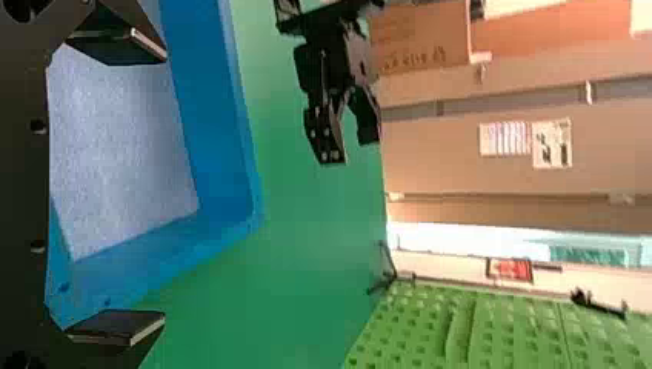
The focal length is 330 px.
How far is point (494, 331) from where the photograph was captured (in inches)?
34.51

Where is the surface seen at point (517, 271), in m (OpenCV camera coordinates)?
(0.777, 0.343, 1.349)

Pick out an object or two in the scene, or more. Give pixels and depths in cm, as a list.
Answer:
- green table (308,254): 71.2 cm
- green pegboard (462,326): 91.3 cm
- blue bin (206,76): 39.3 cm

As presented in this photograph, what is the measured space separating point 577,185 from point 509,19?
46.32 inches

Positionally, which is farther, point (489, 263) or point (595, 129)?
point (595, 129)

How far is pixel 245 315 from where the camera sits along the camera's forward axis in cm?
54.4

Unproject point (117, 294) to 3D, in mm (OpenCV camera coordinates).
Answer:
(-172, 88, 270)

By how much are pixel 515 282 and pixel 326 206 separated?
37.06 inches

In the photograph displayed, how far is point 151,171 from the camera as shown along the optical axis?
39.0 centimetres

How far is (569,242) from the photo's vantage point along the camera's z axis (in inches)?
103.98

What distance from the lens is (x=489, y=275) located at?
1.341m

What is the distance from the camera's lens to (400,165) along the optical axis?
2549 millimetres

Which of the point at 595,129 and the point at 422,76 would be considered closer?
the point at 595,129

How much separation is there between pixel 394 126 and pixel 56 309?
2.488 m

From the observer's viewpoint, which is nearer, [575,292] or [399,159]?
[575,292]

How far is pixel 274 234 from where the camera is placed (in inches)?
24.17

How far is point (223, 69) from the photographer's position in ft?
1.249

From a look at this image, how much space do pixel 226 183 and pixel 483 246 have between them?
2444 millimetres
